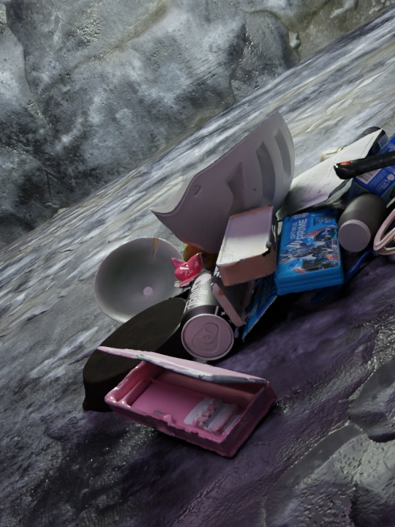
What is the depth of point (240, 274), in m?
0.902
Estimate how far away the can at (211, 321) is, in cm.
95.1
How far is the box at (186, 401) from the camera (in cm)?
77.7
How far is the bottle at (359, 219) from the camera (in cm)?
95.1
